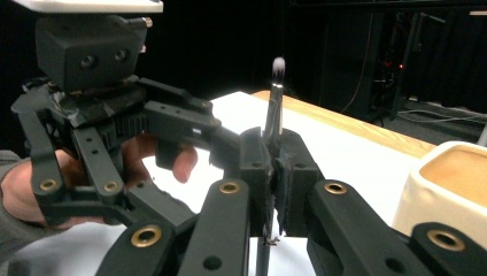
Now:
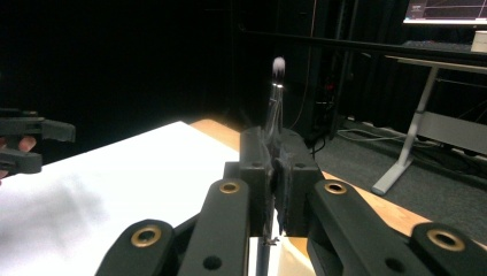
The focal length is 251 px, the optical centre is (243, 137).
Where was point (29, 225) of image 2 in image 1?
hidden
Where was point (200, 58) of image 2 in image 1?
[249, 37]
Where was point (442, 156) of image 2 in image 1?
out of view
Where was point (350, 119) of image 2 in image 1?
[412, 99]
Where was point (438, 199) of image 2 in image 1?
out of view
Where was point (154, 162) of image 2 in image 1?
hidden
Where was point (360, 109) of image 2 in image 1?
[424, 89]
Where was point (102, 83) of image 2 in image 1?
[159, 63]
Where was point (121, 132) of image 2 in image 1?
hidden
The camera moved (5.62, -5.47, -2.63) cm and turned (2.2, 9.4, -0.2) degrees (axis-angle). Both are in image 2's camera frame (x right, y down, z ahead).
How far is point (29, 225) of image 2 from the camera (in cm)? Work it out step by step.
In image 1: hidden, so can't triangulate
Depth by eye ≈ 37.5 cm
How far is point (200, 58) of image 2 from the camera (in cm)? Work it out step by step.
In image 1: (249, 37)
Lens distortion: small
Without the rotation = (249, 37) rotated by (-2.2, -9.4, 0.2) degrees = (208, 47)
Disparity in y = 47 − 58 = -11 px
Pixels from centre = 47 − 137 = -90 px
Depth = (focal length × move down − pixels from centre × move ahead) / disparity = (251 × (-5.47) − (-90) × (-2.63)) / (-11) = (-1372.97 − 236.7) / (-11) = -1609.67 / (-11) = 146.3 cm
